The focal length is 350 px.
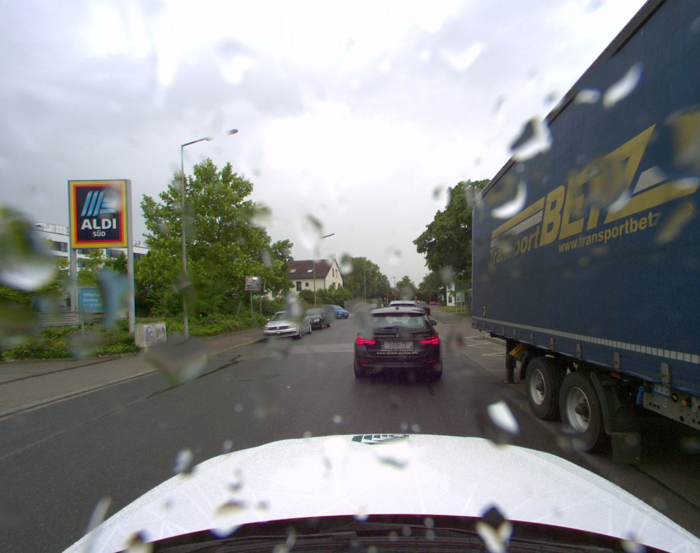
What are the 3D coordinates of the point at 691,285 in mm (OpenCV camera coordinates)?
(2122, 55, 2016)

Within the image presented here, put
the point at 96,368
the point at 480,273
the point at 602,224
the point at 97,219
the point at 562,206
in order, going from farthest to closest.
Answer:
the point at 97,219 > the point at 96,368 > the point at 480,273 > the point at 562,206 > the point at 602,224

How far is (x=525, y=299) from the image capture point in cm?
458

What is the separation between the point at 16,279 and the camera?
3125 cm

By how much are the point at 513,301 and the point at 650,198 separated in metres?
2.82

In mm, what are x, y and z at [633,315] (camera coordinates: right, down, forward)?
(2150, 293, 2470)

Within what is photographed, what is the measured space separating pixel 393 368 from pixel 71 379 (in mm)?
7750

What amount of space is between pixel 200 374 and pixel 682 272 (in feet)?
29.0

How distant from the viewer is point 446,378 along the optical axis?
5980 mm

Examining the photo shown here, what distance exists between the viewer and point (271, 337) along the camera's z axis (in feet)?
54.1

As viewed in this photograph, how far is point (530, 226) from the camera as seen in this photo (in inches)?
179

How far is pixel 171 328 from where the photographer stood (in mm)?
15761

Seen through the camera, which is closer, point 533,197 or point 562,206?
point 562,206

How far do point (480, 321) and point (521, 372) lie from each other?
75.9 inches

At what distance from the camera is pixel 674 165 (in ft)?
7.32

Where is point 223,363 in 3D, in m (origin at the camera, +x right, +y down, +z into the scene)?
(-3.59, 2.50, 10.21)

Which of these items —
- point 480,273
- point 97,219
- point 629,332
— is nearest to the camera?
point 629,332

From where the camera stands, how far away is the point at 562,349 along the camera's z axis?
3462 mm

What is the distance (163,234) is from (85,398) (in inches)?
731

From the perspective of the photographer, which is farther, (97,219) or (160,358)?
(97,219)

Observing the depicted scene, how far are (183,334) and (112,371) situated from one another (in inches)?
238

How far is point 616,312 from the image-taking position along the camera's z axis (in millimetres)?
2726
